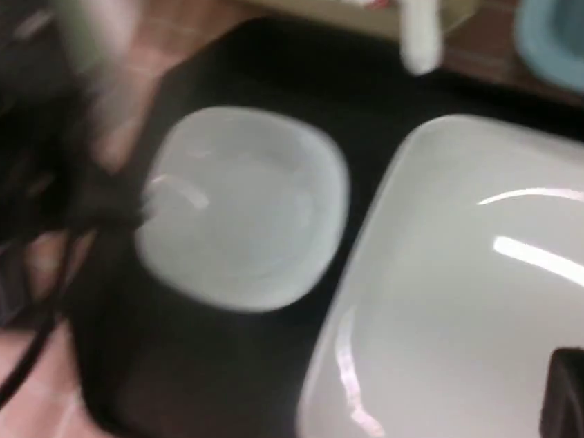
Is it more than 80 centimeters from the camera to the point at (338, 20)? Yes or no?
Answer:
No
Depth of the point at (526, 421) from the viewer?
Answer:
33.9 centimeters
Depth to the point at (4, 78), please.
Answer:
24.4 centimeters
